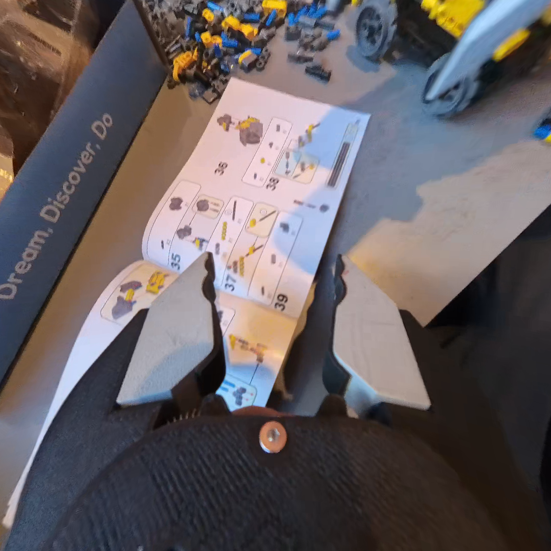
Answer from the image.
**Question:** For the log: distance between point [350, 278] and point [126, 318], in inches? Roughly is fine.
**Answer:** 5in

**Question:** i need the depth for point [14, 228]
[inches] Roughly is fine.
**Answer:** 6in

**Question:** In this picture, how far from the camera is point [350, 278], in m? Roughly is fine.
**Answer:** 0.11m

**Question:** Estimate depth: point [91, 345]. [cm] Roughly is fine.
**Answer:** 14cm

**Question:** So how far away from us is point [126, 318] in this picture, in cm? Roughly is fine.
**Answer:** 14cm

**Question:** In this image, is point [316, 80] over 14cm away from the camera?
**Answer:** yep

